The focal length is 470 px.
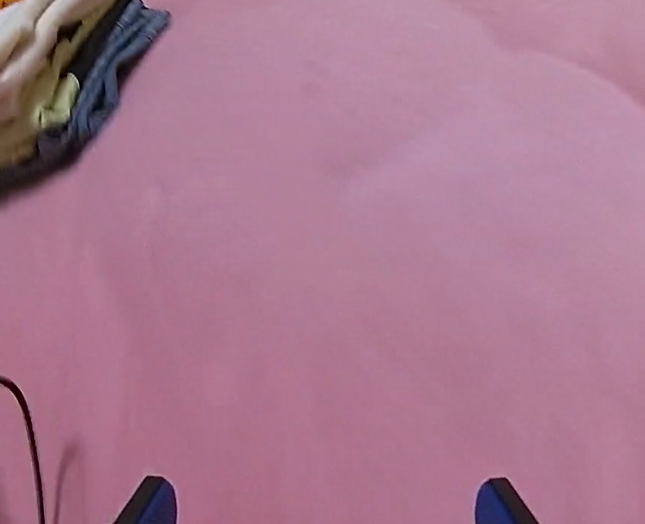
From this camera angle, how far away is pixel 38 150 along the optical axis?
40.9 cm

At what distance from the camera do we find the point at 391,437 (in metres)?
0.215

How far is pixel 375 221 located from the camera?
0.274m

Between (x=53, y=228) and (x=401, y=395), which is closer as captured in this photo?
(x=401, y=395)

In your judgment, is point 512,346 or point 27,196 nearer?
point 512,346

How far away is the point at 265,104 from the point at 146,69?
208 mm

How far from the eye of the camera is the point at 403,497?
0.200 meters

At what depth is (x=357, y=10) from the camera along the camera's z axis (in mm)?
401

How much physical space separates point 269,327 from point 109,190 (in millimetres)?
215

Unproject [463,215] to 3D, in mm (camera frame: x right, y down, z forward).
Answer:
(80, -28, 260)

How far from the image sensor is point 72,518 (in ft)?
0.789

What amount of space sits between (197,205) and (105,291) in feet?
0.299

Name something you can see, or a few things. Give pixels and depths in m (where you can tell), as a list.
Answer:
- pink bed cover [438,215]: 0.265 m
- thin dark cable [28,420]

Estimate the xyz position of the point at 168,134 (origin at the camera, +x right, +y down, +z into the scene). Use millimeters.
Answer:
(-132, -116, 384)

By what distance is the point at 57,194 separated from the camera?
401 mm

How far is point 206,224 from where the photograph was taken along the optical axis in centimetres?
31.3

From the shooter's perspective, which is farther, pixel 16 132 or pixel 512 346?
pixel 16 132

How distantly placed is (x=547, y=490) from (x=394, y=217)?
0.557 ft
